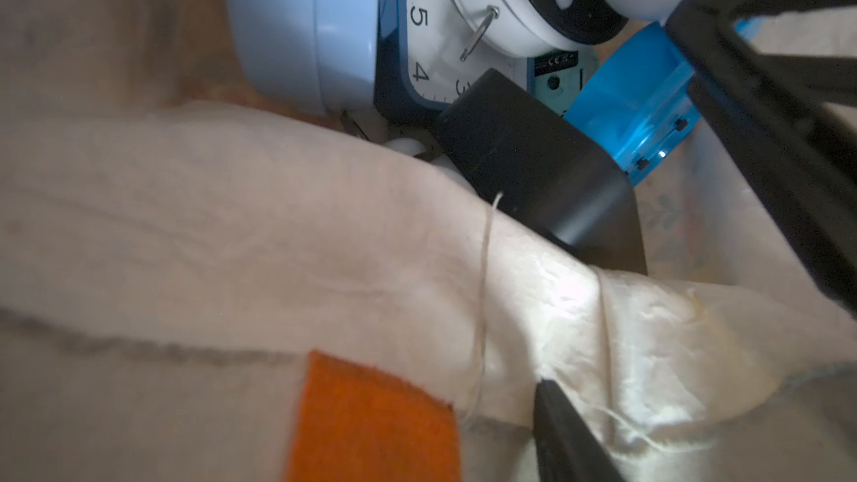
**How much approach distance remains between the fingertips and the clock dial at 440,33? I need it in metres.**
Looks like 0.151 m.

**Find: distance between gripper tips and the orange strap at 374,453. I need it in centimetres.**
That's about 3.6 cm.

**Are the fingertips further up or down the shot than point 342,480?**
The fingertips are further up in the shot.

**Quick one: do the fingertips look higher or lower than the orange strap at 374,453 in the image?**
The fingertips are higher in the image.

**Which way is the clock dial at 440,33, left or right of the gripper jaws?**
I'd say left.

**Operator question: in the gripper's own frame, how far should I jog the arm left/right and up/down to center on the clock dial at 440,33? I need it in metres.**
It's 0.013 m to the left and 0.087 m up in the gripper's frame.

